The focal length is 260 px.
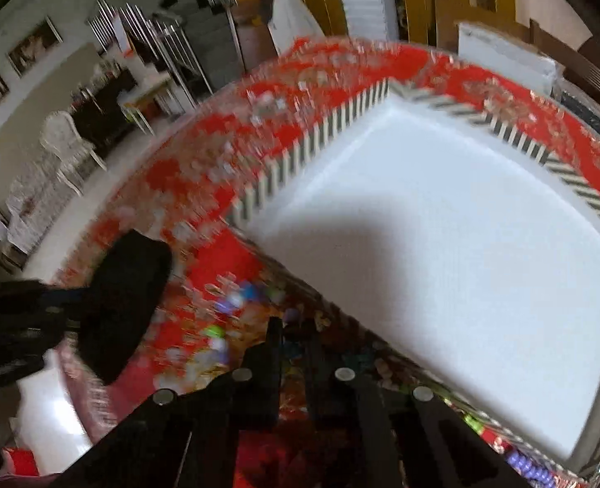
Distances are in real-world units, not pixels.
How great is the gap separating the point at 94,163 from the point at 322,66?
318.4cm

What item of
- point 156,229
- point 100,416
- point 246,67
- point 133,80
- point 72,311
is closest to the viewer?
point 72,311

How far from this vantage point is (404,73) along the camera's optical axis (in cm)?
30.1

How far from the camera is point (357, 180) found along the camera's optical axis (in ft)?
0.639

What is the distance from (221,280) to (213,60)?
8.228ft

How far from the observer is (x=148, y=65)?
183.1 centimetres

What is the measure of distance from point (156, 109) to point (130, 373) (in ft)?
10.722

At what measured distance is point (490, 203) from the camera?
0.522 ft

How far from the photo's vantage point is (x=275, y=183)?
0.176 meters

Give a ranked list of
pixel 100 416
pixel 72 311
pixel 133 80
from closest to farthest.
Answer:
1. pixel 72 311
2. pixel 100 416
3. pixel 133 80

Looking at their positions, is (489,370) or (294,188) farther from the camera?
(294,188)

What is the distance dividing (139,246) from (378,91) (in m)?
0.251

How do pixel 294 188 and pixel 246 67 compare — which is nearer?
pixel 294 188

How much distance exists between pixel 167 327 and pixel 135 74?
11.272 feet

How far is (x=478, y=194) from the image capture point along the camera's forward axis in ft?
0.542

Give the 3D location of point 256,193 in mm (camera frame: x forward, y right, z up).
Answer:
(167, -29, 34)

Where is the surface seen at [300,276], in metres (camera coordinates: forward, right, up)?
(0.161, 0.000, -0.021)

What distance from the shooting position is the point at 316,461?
9.2 cm

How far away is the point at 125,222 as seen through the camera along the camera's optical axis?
246 millimetres

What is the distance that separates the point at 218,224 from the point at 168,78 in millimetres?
2488

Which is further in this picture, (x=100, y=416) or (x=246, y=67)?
(x=246, y=67)

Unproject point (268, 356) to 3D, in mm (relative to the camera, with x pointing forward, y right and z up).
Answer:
(90, -12, -43)

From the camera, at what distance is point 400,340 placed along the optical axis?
0.128 m
